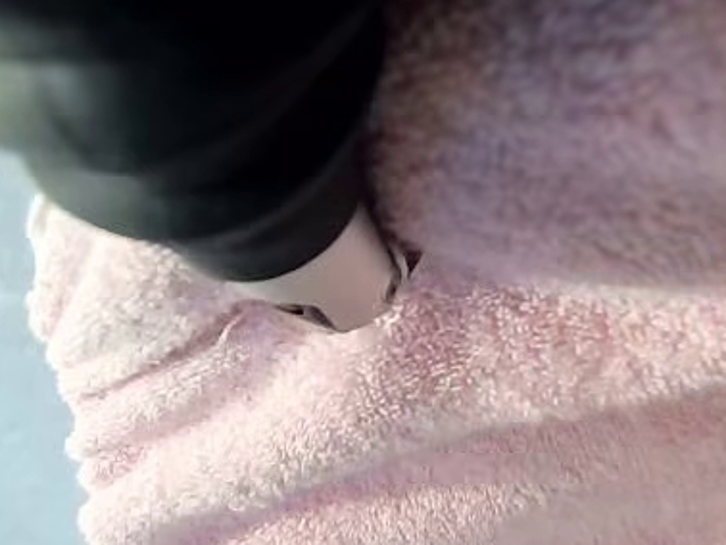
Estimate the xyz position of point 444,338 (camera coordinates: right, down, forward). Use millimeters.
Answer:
(13, 11, 94)

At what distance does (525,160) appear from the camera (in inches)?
3.40

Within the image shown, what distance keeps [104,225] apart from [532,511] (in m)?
0.09

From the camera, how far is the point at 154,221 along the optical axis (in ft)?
0.23

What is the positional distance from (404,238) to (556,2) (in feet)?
0.13

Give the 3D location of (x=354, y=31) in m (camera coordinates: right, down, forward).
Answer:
(-0.001, -0.028, 0.067)

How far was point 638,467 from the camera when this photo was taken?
10.4 cm

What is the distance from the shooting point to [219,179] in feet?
0.22

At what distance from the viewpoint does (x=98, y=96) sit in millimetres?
52

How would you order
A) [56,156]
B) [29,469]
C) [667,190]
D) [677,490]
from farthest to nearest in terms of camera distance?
[29,469] > [677,490] > [667,190] > [56,156]

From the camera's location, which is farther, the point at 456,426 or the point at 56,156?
the point at 456,426

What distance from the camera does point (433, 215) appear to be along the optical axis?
8.8cm

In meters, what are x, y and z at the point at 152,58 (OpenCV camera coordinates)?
(-0.017, -0.018, 0.048)

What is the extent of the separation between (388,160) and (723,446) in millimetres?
82

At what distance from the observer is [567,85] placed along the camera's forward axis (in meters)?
0.08

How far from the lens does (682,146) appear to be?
0.249 ft

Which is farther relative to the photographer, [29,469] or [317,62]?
[29,469]

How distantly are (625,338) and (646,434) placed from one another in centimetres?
2.0

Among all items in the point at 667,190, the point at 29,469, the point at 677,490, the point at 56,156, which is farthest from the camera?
the point at 29,469

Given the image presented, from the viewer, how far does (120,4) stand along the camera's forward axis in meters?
0.04

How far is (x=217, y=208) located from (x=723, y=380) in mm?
89
